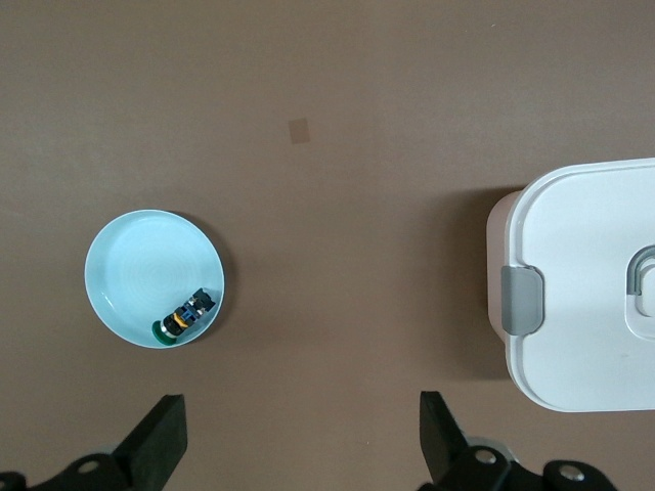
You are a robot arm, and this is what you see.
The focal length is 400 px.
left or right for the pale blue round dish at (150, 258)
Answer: My answer: left.
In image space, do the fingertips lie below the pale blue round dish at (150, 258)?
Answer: Yes.
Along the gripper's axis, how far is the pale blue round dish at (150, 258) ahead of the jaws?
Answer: 37 cm more.
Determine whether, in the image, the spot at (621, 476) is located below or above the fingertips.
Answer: The spot at (621, 476) appears below the fingertips in the image.
